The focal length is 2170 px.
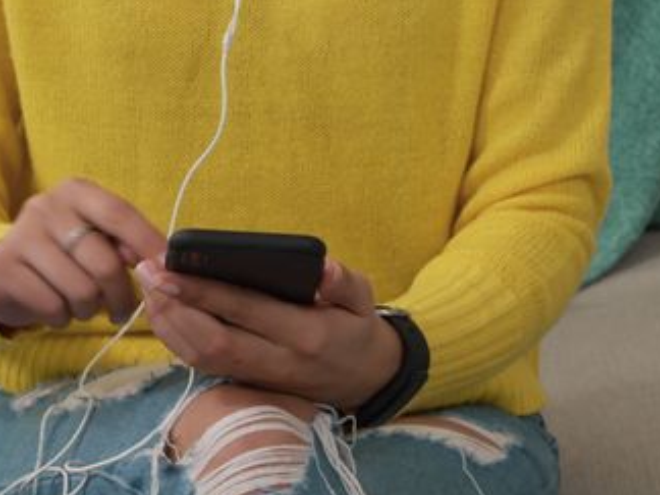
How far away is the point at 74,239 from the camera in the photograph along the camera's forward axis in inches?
46.8

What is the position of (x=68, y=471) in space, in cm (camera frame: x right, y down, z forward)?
(-15, 13, 125)

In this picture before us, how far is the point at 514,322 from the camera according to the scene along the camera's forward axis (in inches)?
52.4

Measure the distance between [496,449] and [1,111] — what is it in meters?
0.39

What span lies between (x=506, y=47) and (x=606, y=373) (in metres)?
0.36

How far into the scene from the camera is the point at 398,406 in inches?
49.9

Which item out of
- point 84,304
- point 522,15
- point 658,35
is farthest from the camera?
point 658,35

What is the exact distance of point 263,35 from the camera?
4.53 ft

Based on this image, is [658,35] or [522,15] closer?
[522,15]

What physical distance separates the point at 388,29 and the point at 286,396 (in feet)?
0.94

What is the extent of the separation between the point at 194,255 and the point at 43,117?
0.31 meters

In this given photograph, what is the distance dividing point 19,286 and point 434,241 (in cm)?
33

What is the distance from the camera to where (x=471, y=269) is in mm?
1325

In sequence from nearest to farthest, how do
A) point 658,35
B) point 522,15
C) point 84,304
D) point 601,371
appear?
point 84,304, point 522,15, point 601,371, point 658,35

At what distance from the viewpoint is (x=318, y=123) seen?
1.38 metres

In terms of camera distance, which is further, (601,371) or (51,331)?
(601,371)

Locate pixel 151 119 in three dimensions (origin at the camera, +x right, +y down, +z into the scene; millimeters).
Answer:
(-114, -82, 1381)

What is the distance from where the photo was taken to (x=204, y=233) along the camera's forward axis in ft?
3.67

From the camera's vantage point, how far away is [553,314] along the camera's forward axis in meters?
1.37

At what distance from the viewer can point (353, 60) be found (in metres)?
1.38

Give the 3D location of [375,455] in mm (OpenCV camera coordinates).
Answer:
(27, 122, 1295)

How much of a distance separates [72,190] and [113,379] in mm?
156
